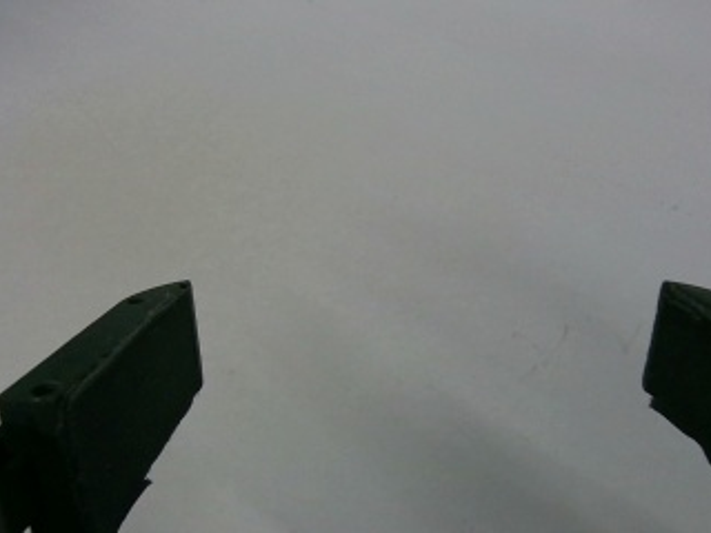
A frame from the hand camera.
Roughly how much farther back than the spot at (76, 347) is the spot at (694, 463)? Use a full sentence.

The spot at (694, 463) sits deeper in the scene than the spot at (76, 347), by 5.4 cm.

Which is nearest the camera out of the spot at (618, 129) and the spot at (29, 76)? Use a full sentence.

Of the two, the spot at (618, 129) and the spot at (29, 76), the one nearest the camera is the spot at (618, 129).

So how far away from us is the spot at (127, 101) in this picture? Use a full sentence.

The z-distance from the camera to the spot at (127, 101) is 24.6 cm.

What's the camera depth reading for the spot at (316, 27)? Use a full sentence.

The spot at (316, 27) appears at a camera distance of 28.8 cm.

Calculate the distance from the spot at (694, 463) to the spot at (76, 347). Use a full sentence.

The real-world distance between the spot at (694, 463) and the spot at (76, 347) is approximately 14.7 cm.

